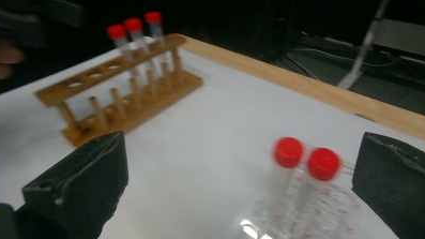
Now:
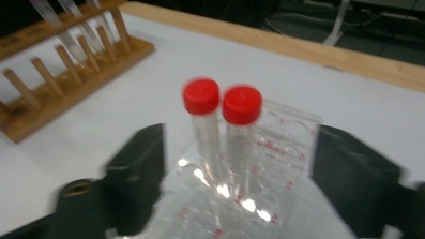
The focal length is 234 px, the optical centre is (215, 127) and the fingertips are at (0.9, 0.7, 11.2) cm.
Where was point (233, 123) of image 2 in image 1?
[317, 179]
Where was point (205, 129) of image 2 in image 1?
[284, 177]
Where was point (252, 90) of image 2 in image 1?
[332, 153]
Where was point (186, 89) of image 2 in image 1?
[278, 146]
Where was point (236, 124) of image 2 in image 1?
[319, 180]
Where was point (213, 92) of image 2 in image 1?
[298, 151]
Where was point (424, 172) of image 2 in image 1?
out of view
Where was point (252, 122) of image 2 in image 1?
[331, 179]
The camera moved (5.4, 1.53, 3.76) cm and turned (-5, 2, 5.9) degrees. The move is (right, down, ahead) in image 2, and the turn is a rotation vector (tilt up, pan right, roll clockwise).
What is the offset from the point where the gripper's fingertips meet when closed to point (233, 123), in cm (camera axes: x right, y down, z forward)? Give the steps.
In image 1: (317, 179)
Lens distortion: small
With the camera's turn undone = (317, 179) rotated by (5, -2, -5.9) degrees = (310, 147)
Shift in x = 310 − 233 = 77 px
Pixels from centre = 310 − 215 = 95 px
Depth = (focal length × move right − pixels from centre × move ahead) ÷ shift = (234 × 5.4 − 95 × 3.76) ÷ 77 = (1263.6 − 357.2) ÷ 77 = 906.4 ÷ 77 = 11.8 cm
Right of the camera = (x − centre x) × depth ÷ focal length = (233 − 215) × 11.8 ÷ 234 = 0.9 cm
Down from the camera = (y − centre y) × depth ÷ focal length = (123 − 127) × 11.8 ÷ 234 = -0.2 cm
From the fingertips = (right, down, depth) − fingertips = (0.9, -0.2, 11.8) − (0.9, 0.7, 11.2) = (0.0, -0.9, 0.6) cm
Would the fingertips close on that exact spot? maybe
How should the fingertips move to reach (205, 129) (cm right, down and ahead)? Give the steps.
In image 1: (284, 177)
Lens distortion: small
With the camera's turn undone = (284, 177) rotated by (5, -2, -5.9) degrees = (278, 149)
Shift in x = 278 − 205 = 73 px
Pixels from centre = 278 − 215 = 63 px
Depth = (focal length × move right − pixels from centre × move ahead) ÷ shift = (234 × 5.4 − 63 × 3.76) ÷ 73 = (1263.6 − 236.88) ÷ 73 = 1026.72 ÷ 73 = 14.1 cm
Right of the camera = (x − centre x) × depth ÷ focal length = (205 − 215) × 14.1 ÷ 234 = -0.6 cm
Down from the camera = (y − centre y) × depth ÷ focal length = (129 − 127) × 14.1 ÷ 234 = 0.1 cm
From the fingertips = (right, down, depth) − fingertips = (-0.6, 0.1, 14.1) − (0.9, 0.7, 11.2) = (-1.5, -0.6, 2.9) cm
Would the fingertips close on that exact spot? no
